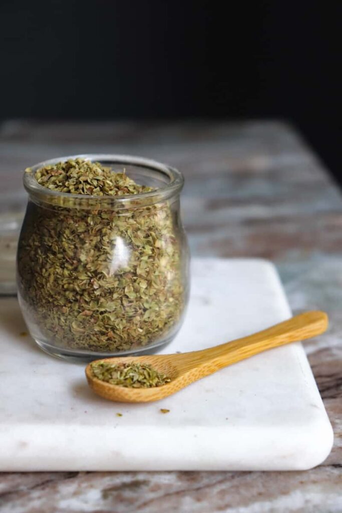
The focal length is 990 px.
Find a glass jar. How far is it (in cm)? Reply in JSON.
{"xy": [104, 263], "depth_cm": 38.0}
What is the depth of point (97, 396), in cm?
37.9
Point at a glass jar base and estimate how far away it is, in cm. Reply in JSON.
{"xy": [98, 356], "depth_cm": 39.8}
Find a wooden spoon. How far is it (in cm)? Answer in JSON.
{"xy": [207, 358], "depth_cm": 39.6}
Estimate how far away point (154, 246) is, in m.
0.389
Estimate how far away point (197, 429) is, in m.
0.362
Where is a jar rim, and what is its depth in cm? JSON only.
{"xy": [107, 199], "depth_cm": 37.5}
